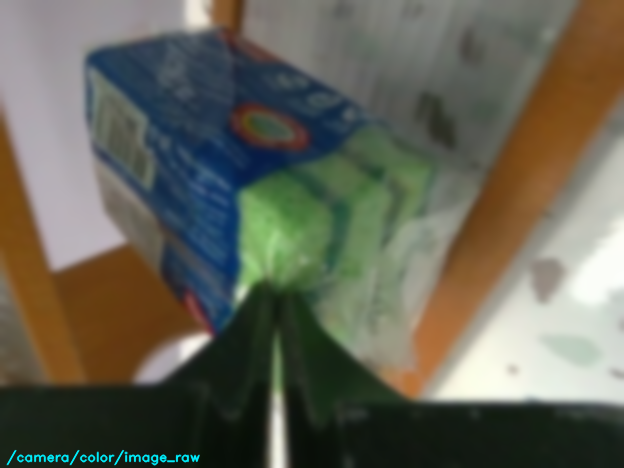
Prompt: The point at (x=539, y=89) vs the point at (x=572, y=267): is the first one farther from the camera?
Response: no

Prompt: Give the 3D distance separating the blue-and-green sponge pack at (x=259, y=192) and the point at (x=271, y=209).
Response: 7 millimeters

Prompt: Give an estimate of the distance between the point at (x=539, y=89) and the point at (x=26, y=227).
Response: 130 millimeters

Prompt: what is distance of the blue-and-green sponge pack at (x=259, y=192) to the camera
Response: 134 millimeters

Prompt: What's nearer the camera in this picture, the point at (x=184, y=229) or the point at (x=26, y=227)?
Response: the point at (x=26, y=227)

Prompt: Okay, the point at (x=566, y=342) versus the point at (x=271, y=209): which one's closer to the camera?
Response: the point at (x=271, y=209)

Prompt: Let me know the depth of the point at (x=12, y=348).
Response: 129 millimeters

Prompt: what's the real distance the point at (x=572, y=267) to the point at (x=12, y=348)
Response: 176 millimeters

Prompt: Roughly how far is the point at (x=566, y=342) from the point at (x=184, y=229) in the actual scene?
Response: 145 millimeters

